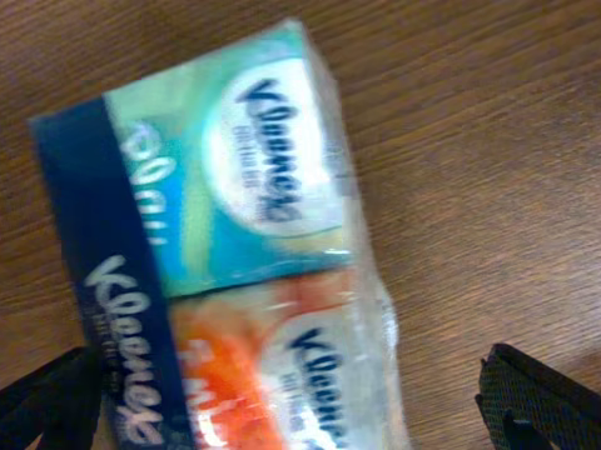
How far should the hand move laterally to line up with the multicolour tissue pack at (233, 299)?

0.5 in to the left

